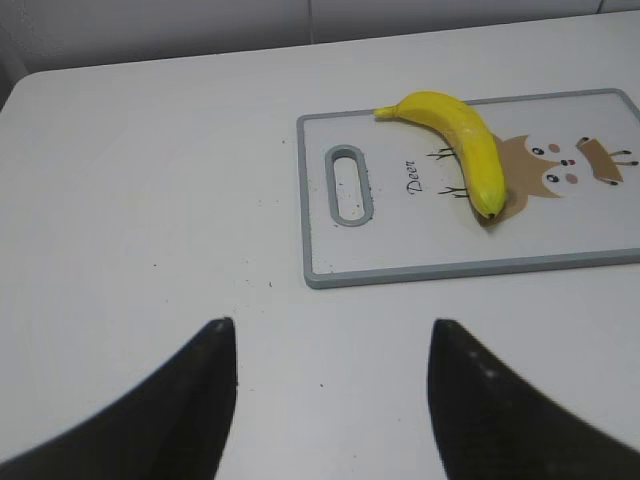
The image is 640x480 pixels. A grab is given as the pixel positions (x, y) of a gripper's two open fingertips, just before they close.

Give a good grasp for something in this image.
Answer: [[432, 161], [495, 134]]

